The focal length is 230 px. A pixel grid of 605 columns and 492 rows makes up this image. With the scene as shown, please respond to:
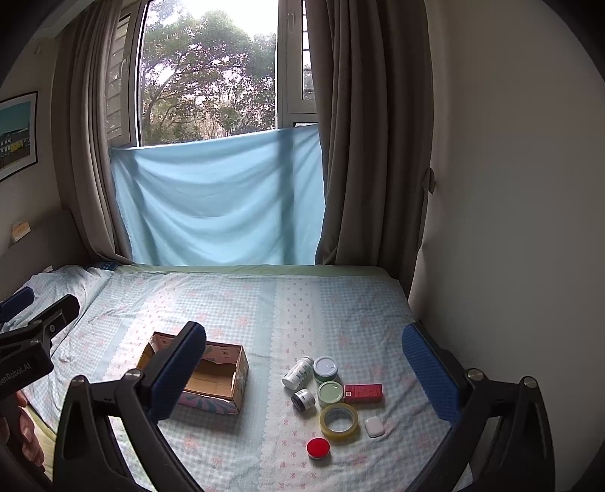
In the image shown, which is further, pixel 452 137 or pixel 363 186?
pixel 363 186

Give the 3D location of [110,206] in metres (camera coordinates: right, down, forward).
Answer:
(-1.125, -0.306, 0.983)

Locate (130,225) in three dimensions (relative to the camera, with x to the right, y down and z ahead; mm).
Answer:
(-1142, -221, 1212)

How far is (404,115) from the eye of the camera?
745 millimetres

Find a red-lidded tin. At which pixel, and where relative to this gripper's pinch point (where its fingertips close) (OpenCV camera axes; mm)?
(318,448), offset (35, 392, 266)

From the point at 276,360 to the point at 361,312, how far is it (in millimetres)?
357

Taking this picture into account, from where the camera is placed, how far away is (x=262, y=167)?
107.3cm

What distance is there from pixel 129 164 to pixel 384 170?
4.541 ft

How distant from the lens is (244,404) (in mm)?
530

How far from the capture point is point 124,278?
3.219 ft

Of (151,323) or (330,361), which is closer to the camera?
(330,361)

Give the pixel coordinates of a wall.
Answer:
[510,226]

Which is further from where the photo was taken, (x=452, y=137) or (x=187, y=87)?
(x=187, y=87)

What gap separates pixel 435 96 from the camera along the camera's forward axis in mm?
680

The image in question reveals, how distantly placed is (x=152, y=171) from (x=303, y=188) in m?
0.868

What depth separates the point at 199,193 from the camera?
3.699ft

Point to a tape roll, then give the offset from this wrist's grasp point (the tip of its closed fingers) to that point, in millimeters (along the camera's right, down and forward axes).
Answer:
(339,420), offset (93, 379, 358)

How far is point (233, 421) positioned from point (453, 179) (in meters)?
1.064

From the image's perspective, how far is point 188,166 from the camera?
1.052 metres

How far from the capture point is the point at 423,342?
0.297ft

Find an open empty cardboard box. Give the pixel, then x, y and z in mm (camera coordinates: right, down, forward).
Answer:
[212, 374], at (-273, 347, 599)

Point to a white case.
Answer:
[374, 427]

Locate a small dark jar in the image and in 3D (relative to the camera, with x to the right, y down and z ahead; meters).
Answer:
[303, 400], at (0.001, 0.354, 0.506)
